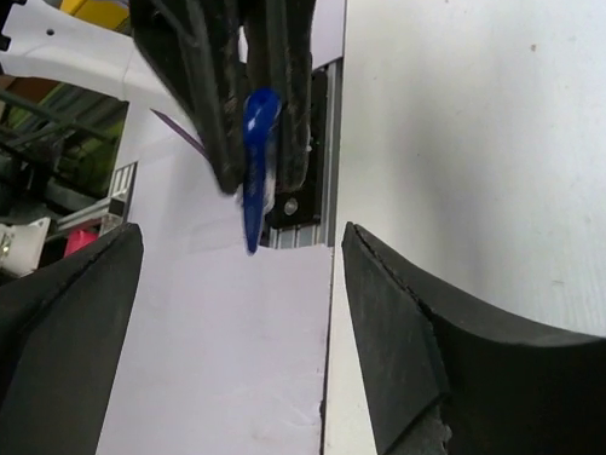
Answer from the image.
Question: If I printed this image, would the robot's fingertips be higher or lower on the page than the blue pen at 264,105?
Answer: Lower

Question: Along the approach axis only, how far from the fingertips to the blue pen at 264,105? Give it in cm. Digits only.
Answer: 0.8

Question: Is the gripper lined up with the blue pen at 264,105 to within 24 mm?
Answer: No

